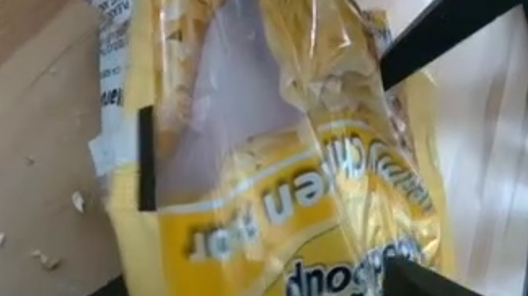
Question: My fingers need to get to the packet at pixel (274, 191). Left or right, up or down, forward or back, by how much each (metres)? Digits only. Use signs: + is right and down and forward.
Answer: (0.00, -0.02, -0.01)

